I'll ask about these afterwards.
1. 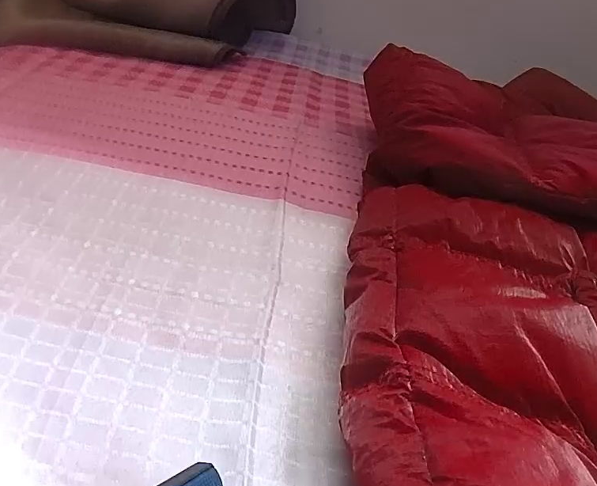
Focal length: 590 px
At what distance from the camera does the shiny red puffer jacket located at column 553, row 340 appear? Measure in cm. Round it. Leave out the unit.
20
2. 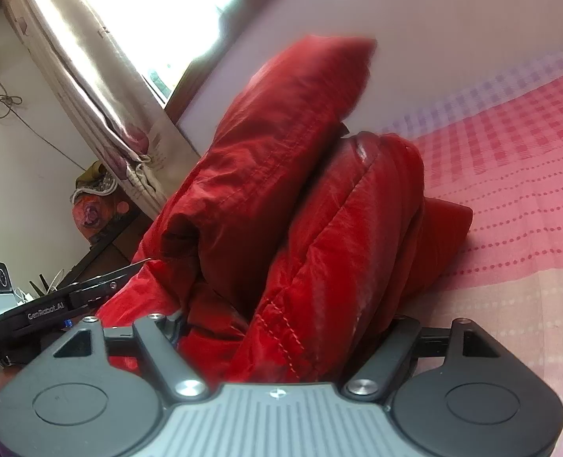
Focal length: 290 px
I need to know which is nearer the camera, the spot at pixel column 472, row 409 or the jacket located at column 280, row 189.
spot at pixel column 472, row 409
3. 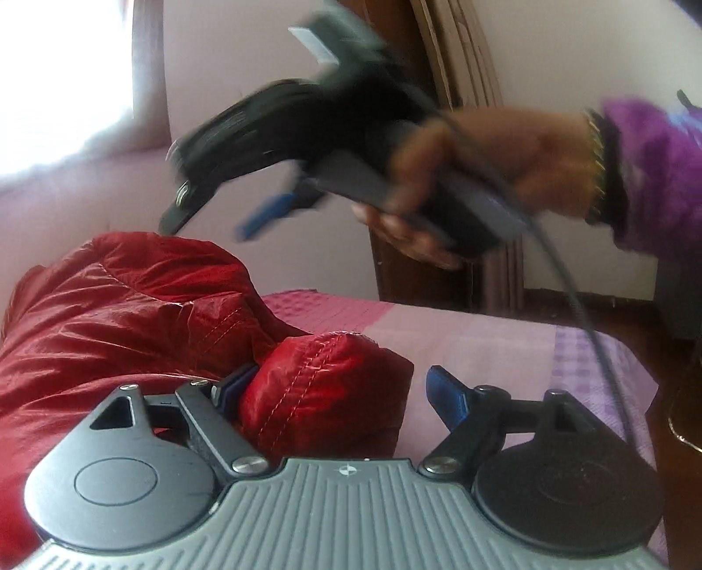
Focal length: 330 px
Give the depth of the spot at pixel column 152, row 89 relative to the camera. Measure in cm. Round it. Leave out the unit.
45
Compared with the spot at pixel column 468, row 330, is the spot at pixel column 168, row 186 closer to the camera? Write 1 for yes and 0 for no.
0
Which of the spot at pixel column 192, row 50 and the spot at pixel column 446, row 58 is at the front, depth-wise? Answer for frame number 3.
spot at pixel column 192, row 50
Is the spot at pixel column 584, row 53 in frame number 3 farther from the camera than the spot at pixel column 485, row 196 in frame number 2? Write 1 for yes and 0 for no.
1
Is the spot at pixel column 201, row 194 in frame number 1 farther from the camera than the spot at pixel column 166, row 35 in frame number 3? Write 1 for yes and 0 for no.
0
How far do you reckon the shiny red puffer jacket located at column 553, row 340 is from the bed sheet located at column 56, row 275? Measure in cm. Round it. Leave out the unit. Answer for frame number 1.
20
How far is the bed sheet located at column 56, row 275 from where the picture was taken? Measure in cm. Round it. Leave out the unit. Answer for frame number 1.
24
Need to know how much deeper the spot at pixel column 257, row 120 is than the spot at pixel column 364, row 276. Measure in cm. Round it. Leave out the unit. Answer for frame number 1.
18
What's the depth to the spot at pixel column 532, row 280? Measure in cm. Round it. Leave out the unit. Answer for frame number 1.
25
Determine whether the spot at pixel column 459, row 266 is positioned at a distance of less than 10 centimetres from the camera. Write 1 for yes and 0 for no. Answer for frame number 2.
0
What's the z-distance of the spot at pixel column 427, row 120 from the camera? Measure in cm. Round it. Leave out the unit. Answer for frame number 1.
35
